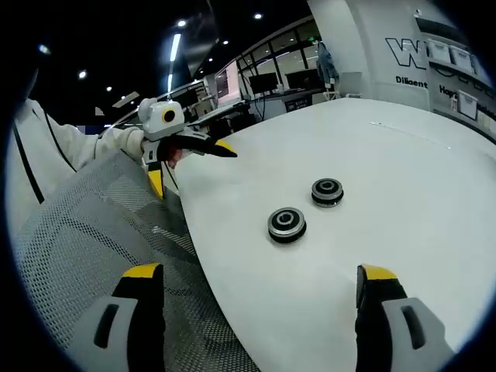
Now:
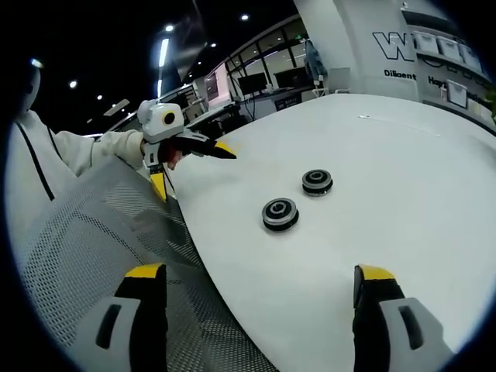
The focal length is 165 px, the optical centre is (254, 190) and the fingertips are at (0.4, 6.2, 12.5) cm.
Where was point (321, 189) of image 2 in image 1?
[331, 200]
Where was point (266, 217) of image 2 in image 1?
[272, 227]
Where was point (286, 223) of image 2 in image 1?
[293, 235]
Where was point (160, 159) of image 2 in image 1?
[159, 157]
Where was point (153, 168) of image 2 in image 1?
[151, 165]
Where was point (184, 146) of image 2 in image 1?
[185, 144]
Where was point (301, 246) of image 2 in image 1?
[307, 260]
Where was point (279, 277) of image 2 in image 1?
[282, 293]
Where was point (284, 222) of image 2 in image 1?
[290, 235]
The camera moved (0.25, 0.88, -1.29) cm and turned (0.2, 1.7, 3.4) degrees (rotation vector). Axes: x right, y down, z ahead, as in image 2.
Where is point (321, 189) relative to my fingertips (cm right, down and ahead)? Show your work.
Match in image 1: (331, 200)
Lens distortion: small
With the camera's turn undone = (331, 200) rotated by (-0.2, -1.7, -3.4) degrees = (326, 196)
Parallax in y = 196 - 189 = 7 px, too small to triangulate
Depth ≈ 20.4 cm
Right of the camera ≈ 8.7 cm
Down from the camera ≈ -0.2 cm
From the fingertips = (right, down, depth) - fingertips = (8.7, -0.2, 20.4) - (0.4, 6.2, 12.5) = (8.3, -6.4, 7.9) cm
Would closing now pinch that exact spot? no
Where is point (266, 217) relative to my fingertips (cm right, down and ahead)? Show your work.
Match in image 1: (272, 227)
Lens distortion: small
With the camera's turn undone = (272, 227) rotated by (-0.2, -1.7, -3.4) degrees = (269, 227)
Parallax in y = 227 - 217 = 10 px
Pixels from centre = 227 - 190 = 37 px
Depth = (focal length · move down - pixels from centre · move ahead) / parallax = (165 · 0.88 - 37 · (-1.29)) / 10 = (145.2 - (-47.73)) / 10 = 192.93 / 10 = 19.3 cm
Right of the camera = (x - centre x) · depth / focal length = (266 - 254) · 19.3 / 165 = 1.4 cm
Down from the camera = (y - centre y) · depth / focal length = (217 - 190) · 19.3 / 165 = 3.2 cm
From the fingertips = (right, down, depth) - fingertips = (1.4, 3.2, 19.3) - (0.4, 6.2, 12.5) = (1.0, -3.0, 6.8) cm
Would closing now pinch that exact spot? no
